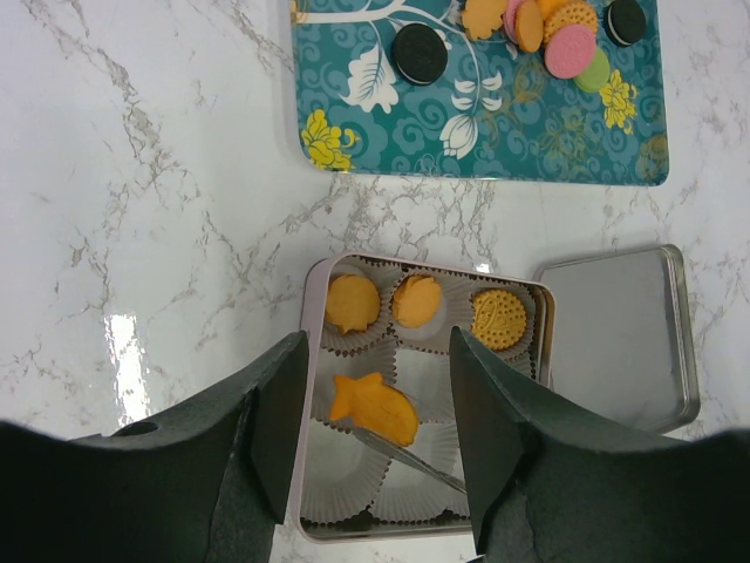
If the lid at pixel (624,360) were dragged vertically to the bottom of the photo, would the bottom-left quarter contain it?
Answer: no
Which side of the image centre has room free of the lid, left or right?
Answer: left
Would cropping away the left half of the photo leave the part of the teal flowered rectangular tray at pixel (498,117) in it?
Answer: yes
